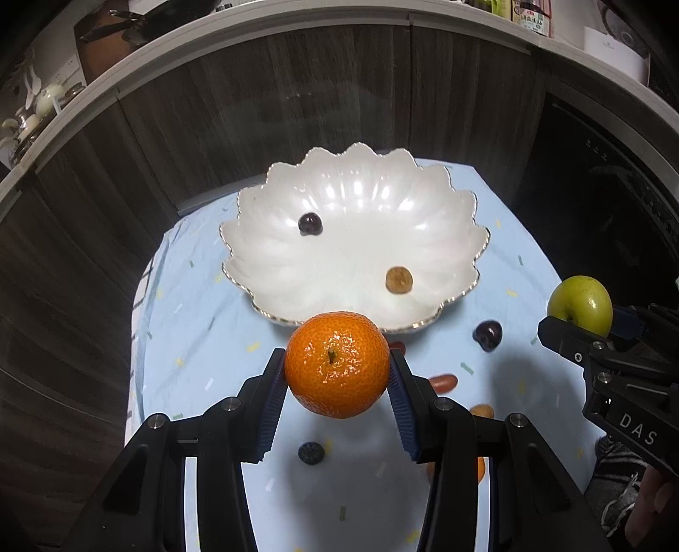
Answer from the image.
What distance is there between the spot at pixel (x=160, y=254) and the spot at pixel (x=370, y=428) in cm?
My estimate is 38.1 centimetres.
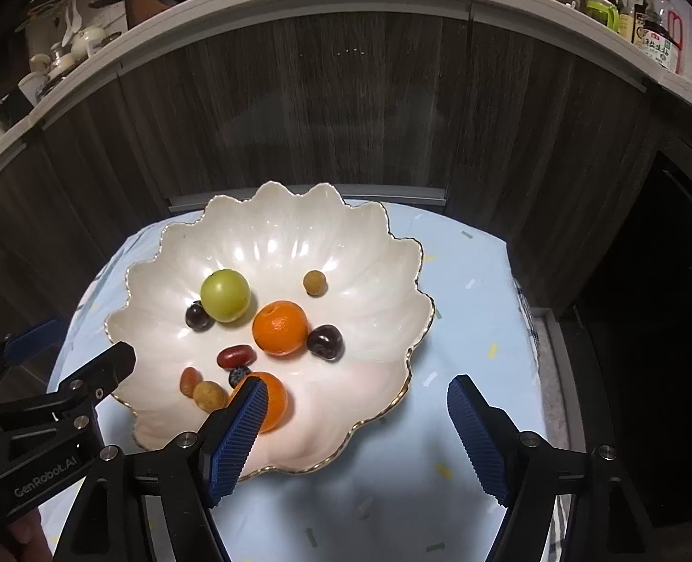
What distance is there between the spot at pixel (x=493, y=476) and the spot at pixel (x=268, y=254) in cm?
My estimate is 29.7 centimetres.
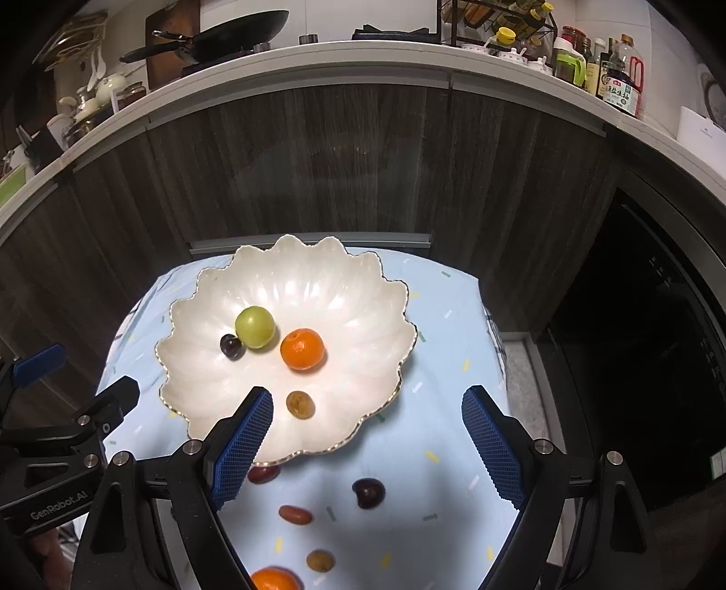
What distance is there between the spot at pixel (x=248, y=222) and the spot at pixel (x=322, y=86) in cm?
My estimate is 33.0 centimetres.
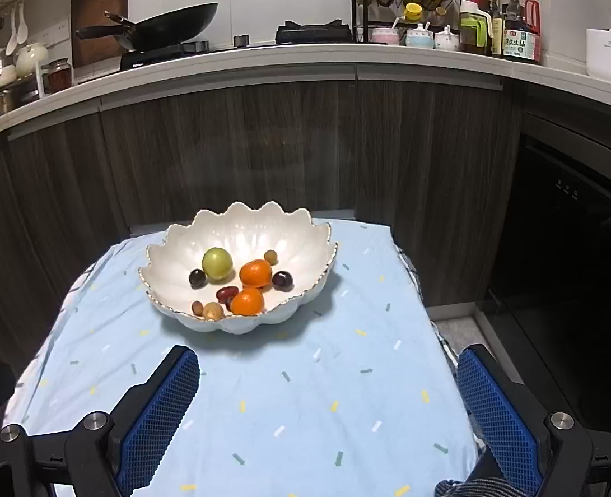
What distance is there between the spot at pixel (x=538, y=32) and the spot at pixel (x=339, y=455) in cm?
My estimate is 99.0 centimetres.
